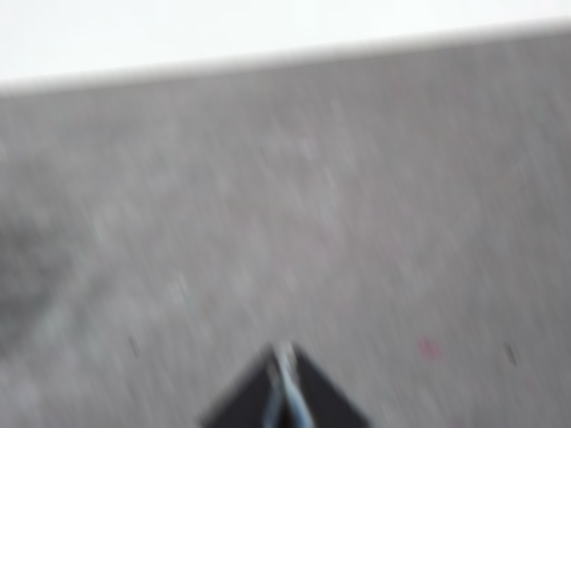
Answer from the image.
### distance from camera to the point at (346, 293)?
13.5 inches.

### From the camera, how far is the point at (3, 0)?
31.5 inches from the camera.

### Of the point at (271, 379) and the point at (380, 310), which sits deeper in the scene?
The point at (380, 310) is deeper.

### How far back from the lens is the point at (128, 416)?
About 11.3 inches.

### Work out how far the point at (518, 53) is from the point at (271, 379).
Just about 24.4 inches.

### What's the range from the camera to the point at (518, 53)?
It's about 25.4 inches away.

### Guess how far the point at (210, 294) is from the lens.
Approximately 14.3 inches.

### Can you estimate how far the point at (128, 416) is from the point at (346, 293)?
My estimate is 5.2 inches.

